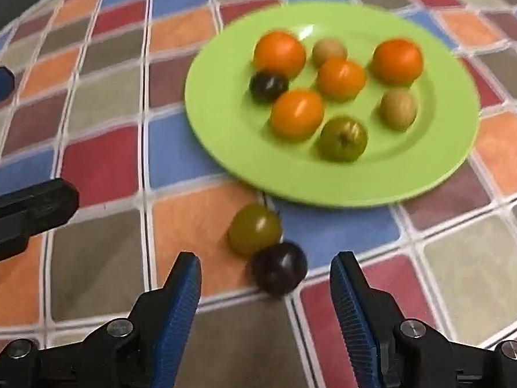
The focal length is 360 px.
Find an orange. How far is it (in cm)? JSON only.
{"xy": [296, 112], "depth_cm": 21.8}
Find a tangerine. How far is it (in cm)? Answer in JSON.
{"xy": [396, 59], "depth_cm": 24.0}
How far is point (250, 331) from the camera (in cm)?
16.9
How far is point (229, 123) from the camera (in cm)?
23.5
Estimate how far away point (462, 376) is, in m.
0.064
